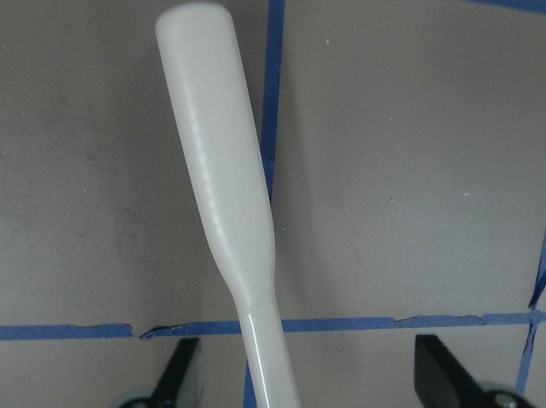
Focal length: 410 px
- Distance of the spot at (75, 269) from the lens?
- 26.4 cm.
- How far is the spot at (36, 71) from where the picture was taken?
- 23.6 cm.
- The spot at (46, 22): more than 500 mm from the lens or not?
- No.
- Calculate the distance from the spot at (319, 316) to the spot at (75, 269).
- 16.9 cm.
